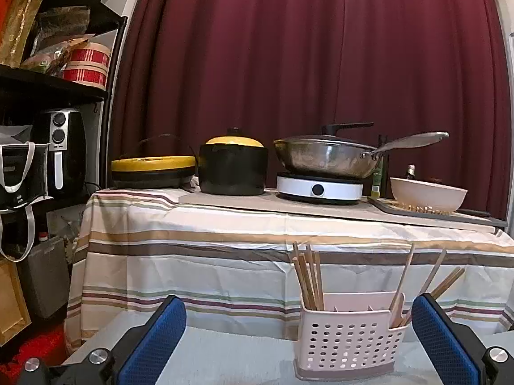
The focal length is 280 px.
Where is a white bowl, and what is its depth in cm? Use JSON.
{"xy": [414, 193], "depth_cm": 67.4}
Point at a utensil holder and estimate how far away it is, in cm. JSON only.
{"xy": [347, 342], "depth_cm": 40.9}
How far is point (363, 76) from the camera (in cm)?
100.9
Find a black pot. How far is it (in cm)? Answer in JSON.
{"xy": [232, 162], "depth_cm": 74.7}
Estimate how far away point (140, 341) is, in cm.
7.7
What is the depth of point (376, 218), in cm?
67.0
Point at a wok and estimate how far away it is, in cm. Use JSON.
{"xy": [327, 154], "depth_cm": 67.6}
